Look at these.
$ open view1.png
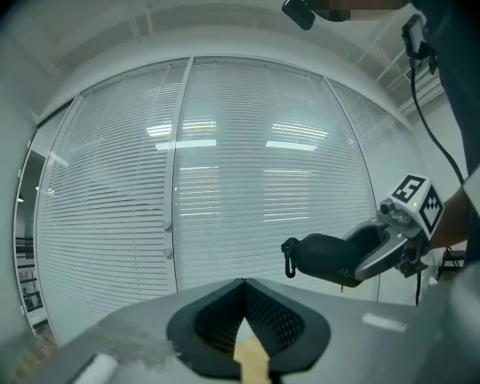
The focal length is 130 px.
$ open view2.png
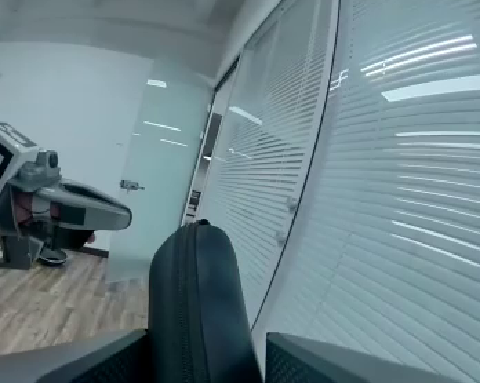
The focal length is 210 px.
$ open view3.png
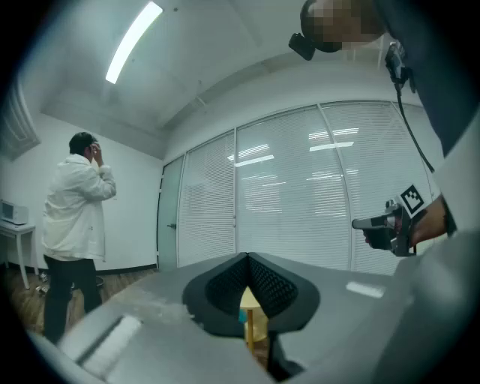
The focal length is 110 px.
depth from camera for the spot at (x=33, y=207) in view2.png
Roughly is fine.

151 mm

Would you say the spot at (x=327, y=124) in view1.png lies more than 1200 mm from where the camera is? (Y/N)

N

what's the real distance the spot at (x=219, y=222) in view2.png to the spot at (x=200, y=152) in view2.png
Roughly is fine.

1443 mm

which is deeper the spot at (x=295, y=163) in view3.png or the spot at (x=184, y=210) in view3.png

the spot at (x=184, y=210) in view3.png

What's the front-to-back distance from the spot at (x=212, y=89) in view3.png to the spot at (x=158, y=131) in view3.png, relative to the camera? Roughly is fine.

638 mm

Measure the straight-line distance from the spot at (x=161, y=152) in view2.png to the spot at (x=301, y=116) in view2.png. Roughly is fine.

1987 mm

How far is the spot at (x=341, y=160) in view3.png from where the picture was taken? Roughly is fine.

803 mm

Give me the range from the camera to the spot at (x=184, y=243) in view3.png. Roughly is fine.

1569 mm

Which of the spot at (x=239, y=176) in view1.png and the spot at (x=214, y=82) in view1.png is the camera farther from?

the spot at (x=214, y=82) in view1.png

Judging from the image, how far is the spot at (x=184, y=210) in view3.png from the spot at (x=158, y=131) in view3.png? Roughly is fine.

2255 mm

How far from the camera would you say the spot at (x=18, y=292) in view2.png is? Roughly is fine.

1017 mm

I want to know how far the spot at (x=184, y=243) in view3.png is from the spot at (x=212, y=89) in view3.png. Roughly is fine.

2763 mm

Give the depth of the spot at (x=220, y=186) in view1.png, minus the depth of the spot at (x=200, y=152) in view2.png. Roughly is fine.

-1851 mm

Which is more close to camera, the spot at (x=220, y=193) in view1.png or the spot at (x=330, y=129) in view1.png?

the spot at (x=220, y=193) in view1.png

